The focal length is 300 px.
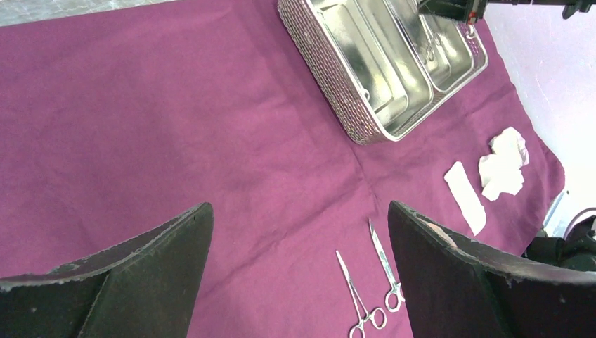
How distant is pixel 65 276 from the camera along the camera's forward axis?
65 mm

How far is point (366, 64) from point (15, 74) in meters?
0.417

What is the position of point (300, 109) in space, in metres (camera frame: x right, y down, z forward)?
(-0.003, -0.080, 0.405)

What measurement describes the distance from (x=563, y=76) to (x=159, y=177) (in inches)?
34.30

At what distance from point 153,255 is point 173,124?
259mm

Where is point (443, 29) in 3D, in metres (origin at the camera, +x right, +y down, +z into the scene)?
(0.266, -0.266, 0.569)

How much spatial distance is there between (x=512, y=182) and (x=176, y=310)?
689 millimetres

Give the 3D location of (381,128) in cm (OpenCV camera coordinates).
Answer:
(9.7, -5.1, 37.7)

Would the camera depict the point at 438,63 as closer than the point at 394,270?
No

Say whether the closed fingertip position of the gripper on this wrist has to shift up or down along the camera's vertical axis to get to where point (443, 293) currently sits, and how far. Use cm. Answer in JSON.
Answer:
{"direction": "down", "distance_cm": 1.8}

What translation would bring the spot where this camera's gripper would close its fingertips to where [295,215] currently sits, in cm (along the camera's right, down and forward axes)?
(-0.7, 3.8, 22.5)

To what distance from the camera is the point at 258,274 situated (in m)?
0.338

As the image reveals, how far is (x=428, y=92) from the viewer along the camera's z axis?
0.476 metres

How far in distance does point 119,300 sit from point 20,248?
9.94 inches

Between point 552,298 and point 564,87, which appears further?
point 564,87

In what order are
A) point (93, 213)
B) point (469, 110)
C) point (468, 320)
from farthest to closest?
point (469, 110)
point (93, 213)
point (468, 320)

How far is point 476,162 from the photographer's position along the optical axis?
0.593m

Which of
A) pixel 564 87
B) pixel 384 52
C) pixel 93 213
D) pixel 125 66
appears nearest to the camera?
pixel 93 213

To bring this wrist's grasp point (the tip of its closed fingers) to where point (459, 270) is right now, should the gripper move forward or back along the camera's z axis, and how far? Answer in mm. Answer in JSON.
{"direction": "back", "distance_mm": 69}

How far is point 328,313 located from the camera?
1.223 feet

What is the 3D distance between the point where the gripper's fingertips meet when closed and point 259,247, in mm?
212

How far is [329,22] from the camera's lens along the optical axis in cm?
45.3

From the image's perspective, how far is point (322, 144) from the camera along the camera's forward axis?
413 mm

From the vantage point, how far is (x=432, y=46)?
0.577 metres

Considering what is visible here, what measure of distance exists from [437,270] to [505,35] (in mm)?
863

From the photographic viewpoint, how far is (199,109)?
13.28 inches
